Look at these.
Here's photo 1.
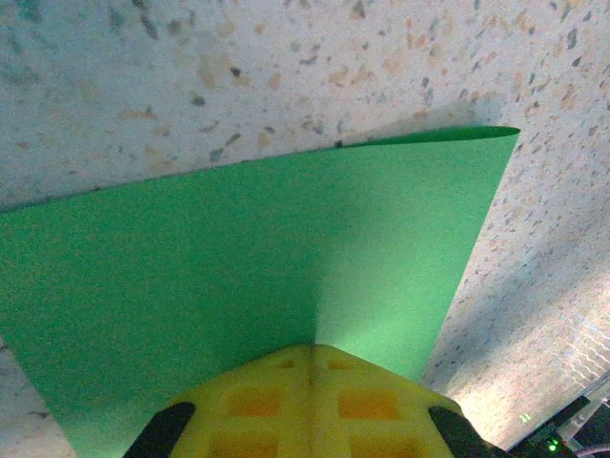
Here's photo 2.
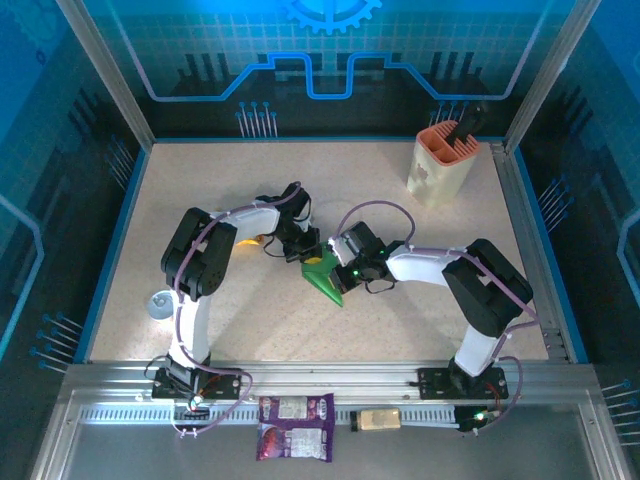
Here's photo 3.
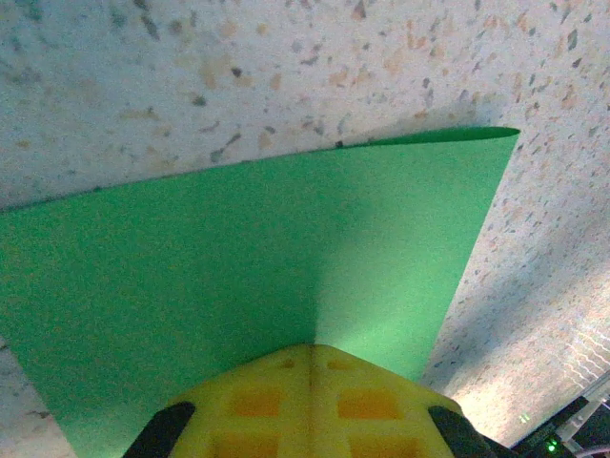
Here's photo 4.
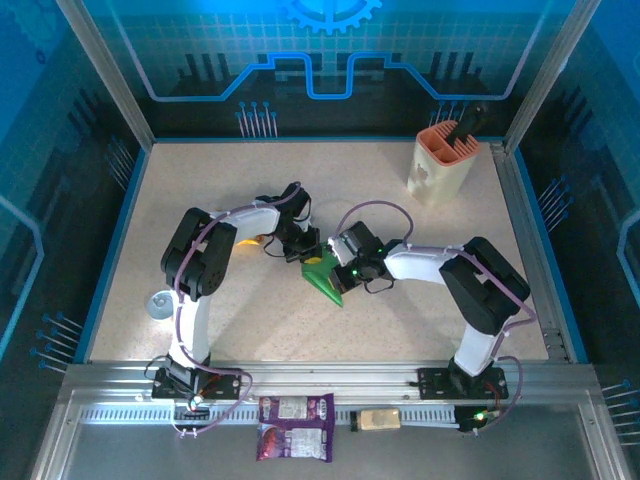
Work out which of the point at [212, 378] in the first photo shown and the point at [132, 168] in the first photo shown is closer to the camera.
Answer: point at [132, 168] in the first photo shown
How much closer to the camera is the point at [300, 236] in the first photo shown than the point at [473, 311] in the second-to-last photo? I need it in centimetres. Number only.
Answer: 6
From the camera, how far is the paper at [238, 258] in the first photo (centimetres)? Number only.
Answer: 6
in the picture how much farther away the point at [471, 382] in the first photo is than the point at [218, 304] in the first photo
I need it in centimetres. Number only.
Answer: 11
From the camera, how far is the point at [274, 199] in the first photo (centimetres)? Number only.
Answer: 6
